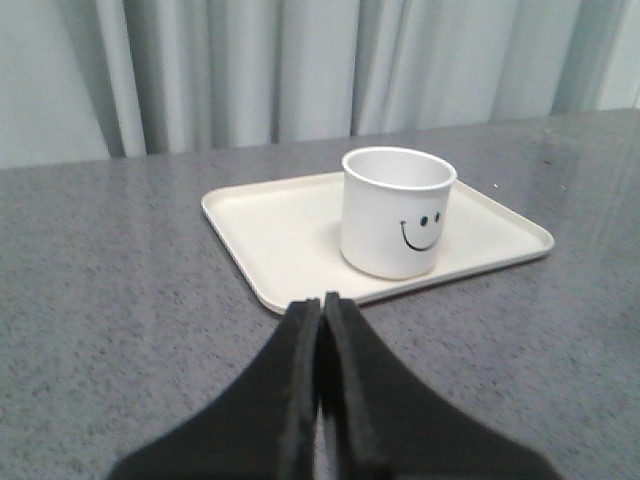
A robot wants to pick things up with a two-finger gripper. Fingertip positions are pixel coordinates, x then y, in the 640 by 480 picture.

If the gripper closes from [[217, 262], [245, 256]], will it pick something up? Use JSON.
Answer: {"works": true}

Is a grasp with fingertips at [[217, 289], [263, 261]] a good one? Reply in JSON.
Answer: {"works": true}

